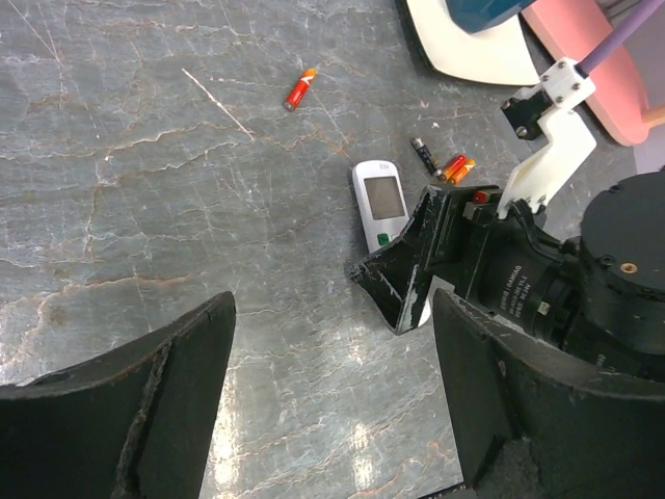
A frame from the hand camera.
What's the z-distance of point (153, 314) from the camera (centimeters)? approx. 25.4 centimeters
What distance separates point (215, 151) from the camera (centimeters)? approx. 29.3 centimeters
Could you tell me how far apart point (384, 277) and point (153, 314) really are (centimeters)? approx. 15.5 centimeters
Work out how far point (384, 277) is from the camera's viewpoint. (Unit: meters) approx. 0.289 meters
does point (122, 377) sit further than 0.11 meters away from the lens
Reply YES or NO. NO
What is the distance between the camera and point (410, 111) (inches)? approx. 16.2 inches
